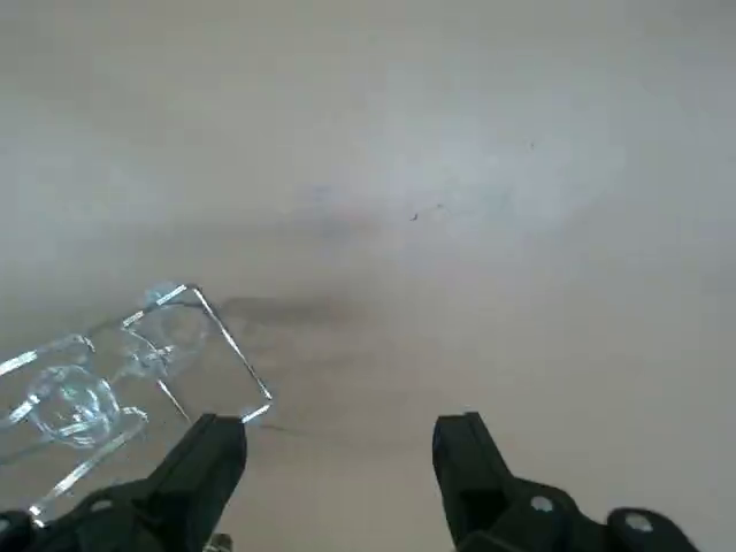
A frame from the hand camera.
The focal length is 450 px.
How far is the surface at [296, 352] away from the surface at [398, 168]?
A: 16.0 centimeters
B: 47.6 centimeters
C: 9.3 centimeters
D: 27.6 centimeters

D

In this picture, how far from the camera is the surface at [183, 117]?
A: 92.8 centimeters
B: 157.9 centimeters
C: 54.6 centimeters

C

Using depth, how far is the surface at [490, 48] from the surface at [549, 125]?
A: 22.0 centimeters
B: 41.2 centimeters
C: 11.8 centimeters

C

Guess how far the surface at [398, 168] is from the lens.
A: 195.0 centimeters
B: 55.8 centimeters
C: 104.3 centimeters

B

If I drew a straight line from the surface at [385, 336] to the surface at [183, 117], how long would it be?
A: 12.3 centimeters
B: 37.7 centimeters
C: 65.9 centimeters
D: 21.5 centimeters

B

